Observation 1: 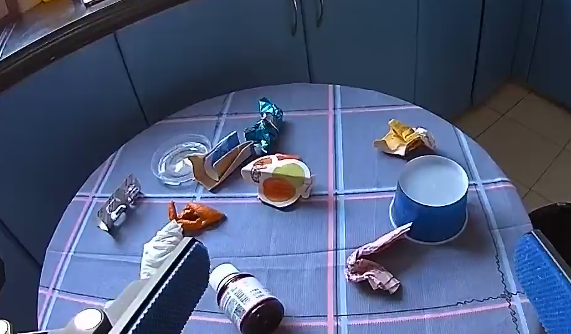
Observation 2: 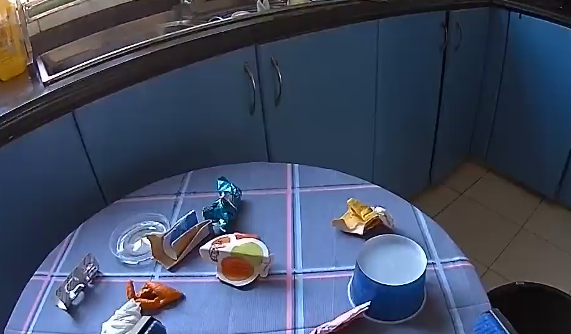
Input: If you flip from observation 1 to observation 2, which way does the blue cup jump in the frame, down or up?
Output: Down.
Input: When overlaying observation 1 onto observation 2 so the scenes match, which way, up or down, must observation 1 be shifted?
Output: Down.
